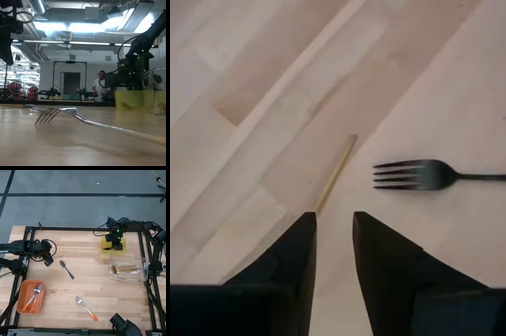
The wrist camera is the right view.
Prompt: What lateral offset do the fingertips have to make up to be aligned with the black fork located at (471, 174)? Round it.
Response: 5in right

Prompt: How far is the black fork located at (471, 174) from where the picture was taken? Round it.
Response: approximately 9in

